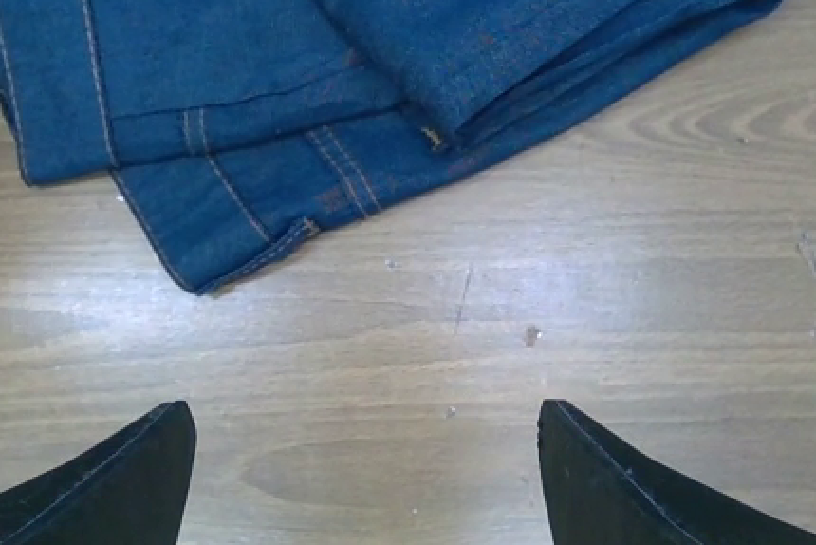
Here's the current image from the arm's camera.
Robot, is the jeans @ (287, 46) under 10 centimetres from your finger tips? -> no
